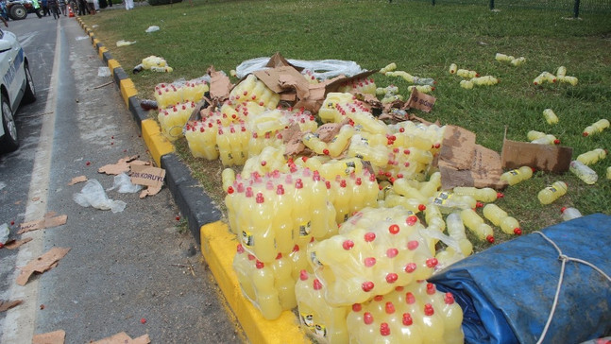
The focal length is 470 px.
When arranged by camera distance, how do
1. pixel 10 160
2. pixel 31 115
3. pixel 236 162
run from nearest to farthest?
1. pixel 236 162
2. pixel 10 160
3. pixel 31 115

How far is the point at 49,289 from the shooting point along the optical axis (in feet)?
11.6

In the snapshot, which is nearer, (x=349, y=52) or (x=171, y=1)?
(x=349, y=52)

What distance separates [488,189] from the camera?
146 inches

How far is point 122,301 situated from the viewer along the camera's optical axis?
10.9ft

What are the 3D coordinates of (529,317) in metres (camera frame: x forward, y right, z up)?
(2.15, 1.03, -0.67)

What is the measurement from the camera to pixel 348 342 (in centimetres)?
246

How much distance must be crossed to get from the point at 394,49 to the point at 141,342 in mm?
7385

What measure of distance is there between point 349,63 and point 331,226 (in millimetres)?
4990

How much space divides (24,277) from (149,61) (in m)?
6.29

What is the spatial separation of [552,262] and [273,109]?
3775mm

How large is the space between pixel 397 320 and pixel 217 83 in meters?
4.71

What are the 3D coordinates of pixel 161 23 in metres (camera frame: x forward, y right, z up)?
(16.52, -5.09, 5.27)

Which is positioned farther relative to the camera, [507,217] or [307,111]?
[307,111]

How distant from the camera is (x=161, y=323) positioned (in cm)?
311

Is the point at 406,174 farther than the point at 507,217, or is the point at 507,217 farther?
the point at 406,174

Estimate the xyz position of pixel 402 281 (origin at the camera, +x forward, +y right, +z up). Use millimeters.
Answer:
(2236, 467, -523)

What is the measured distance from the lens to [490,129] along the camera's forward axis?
16.2 feet

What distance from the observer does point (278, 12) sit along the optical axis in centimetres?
1645

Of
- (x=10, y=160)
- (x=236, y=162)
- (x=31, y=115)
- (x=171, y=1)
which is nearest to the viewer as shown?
(x=236, y=162)

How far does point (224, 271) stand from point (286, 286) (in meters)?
0.64

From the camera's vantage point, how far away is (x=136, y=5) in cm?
2811

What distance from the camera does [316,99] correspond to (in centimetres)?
545
